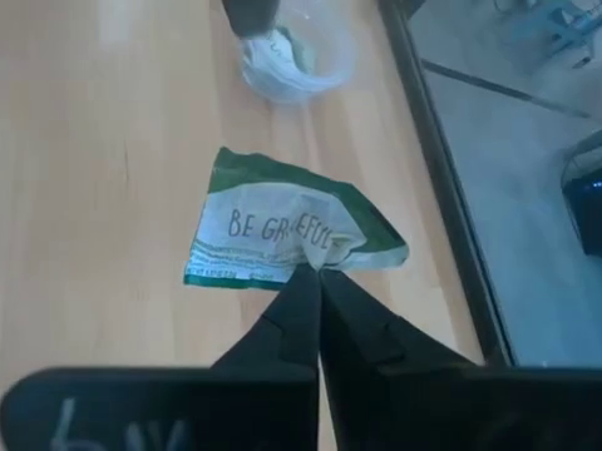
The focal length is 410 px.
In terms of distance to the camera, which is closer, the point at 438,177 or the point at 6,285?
the point at 6,285

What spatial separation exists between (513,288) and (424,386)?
2300 mm

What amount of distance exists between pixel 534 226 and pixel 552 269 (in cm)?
26.0

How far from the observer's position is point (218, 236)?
0.340 feet

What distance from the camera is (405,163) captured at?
0.439 metres

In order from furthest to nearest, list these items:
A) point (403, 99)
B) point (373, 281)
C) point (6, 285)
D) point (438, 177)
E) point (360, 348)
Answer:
point (403, 99) > point (438, 177) > point (373, 281) > point (6, 285) > point (360, 348)

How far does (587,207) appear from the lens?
2.708 m

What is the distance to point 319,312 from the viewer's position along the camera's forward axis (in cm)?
8.1

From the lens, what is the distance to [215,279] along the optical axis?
0.106 metres

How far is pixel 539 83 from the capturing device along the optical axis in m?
3.310

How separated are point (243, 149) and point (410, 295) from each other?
0.634ft

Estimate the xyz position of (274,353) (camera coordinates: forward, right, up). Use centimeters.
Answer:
(6.1, -0.4, -1.9)

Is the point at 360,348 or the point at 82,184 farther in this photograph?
the point at 82,184

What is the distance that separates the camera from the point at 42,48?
0.267 meters

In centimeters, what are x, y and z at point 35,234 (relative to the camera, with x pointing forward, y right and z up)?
(22.4, -15.4, -0.5)

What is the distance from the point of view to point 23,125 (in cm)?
24.2

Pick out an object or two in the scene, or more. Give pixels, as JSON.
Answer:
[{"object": "clear cup", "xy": [295, 57]}]

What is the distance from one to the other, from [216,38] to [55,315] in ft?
0.878
